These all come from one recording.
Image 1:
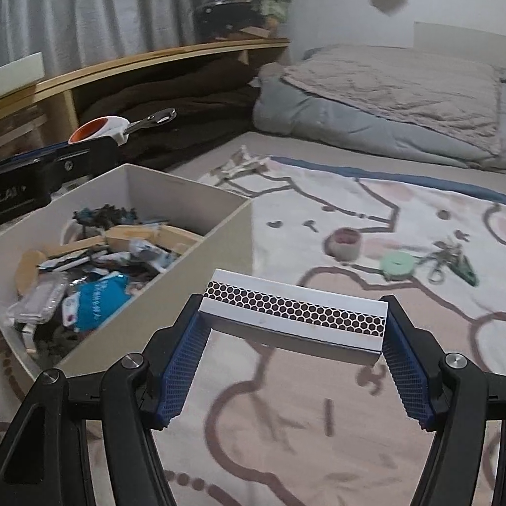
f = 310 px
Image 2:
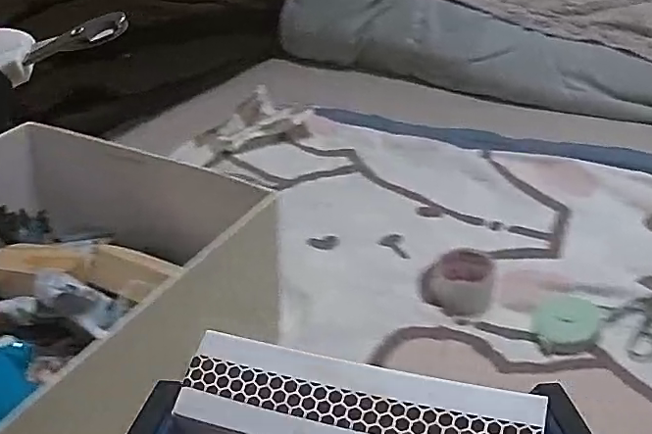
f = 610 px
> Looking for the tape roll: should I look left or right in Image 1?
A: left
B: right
B: right
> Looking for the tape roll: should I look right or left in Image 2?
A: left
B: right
B: right
